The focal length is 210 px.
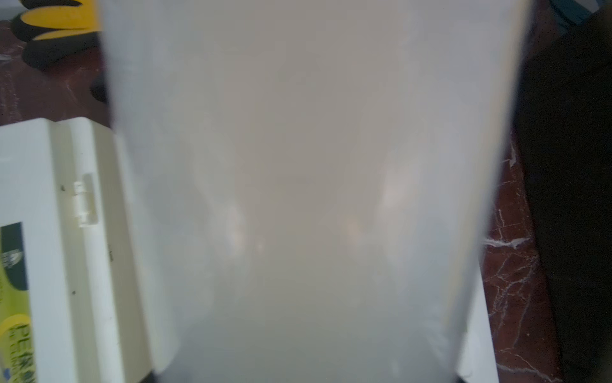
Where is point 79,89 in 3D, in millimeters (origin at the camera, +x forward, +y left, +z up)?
(238, 247, 102)

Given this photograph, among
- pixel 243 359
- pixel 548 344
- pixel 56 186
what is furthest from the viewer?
pixel 548 344

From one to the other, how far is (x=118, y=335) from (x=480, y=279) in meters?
0.315

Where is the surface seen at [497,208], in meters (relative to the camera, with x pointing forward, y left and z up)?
(0.239, -0.219, -0.021)

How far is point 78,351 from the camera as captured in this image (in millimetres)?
126

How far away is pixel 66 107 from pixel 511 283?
0.515 metres

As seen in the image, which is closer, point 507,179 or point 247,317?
point 247,317

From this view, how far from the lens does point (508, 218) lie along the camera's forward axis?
23.8 centimetres

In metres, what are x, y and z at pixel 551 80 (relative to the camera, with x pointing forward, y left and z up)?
(0.206, -0.241, 0.096)

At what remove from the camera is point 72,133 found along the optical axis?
151 millimetres

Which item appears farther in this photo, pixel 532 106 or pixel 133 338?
pixel 532 106

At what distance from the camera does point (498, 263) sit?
231 millimetres

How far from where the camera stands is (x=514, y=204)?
0.788 ft

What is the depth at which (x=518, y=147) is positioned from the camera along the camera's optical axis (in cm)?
24.7

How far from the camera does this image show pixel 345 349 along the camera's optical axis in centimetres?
12.9

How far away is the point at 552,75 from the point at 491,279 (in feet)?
0.643

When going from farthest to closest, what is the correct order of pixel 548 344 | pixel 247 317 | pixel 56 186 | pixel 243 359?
pixel 548 344
pixel 56 186
pixel 247 317
pixel 243 359

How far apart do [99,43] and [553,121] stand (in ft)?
1.515

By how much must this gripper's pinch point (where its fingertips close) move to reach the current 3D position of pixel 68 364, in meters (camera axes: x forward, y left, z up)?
(0.028, 0.134, -0.044)

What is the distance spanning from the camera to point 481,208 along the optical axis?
0.237 meters

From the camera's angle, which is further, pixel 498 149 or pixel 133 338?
pixel 498 149

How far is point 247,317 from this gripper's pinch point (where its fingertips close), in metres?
0.025

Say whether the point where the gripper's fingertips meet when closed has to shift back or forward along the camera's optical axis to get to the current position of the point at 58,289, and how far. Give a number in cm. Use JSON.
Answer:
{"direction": "forward", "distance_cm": 3.3}

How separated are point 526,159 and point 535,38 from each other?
155 mm

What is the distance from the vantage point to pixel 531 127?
0.228m

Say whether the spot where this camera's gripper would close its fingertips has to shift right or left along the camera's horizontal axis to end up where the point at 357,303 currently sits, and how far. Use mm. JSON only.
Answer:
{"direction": "right", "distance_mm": 31}

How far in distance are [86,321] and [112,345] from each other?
0.069 feet
